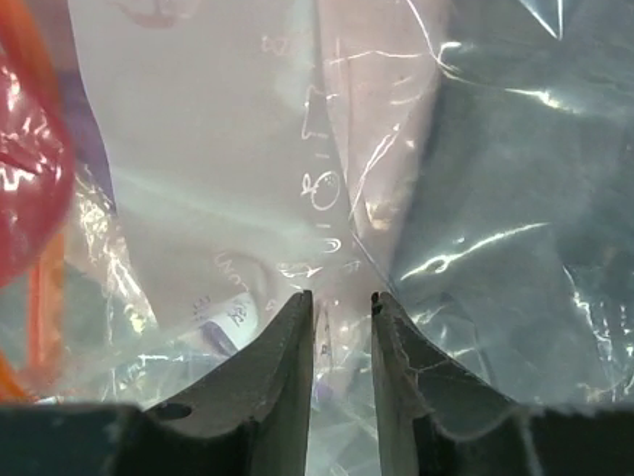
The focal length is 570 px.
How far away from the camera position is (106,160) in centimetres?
20.8

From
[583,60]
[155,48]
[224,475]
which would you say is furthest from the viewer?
[155,48]

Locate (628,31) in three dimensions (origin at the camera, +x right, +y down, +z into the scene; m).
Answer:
(0.074, -0.049, 0.129)

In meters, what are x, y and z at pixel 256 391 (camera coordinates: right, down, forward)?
(-0.009, 0.022, 0.084)

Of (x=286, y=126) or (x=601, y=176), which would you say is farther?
(x=286, y=126)

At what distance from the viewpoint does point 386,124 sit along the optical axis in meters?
0.160

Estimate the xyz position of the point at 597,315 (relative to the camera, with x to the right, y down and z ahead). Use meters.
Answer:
(0.072, 0.020, 0.141)

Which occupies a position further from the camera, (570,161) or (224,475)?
(570,161)

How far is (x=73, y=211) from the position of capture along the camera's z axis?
21.9 centimetres

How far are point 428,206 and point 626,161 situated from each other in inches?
2.04

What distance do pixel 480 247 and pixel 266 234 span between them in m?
0.067

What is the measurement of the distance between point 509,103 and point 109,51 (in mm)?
133

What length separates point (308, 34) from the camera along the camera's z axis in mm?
163

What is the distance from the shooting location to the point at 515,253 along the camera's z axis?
0.149m

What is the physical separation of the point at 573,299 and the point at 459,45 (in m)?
0.074

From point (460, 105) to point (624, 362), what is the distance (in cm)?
7.9

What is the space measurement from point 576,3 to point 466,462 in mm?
128

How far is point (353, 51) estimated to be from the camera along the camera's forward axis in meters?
0.159

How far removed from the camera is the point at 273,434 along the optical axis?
6.5 cm

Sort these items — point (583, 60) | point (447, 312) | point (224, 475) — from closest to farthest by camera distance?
point (224, 475), point (583, 60), point (447, 312)

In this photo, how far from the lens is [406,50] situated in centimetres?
15.4

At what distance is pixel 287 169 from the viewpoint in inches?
6.91
